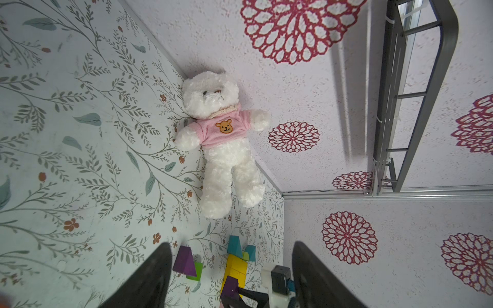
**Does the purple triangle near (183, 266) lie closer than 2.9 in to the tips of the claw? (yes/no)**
Yes.

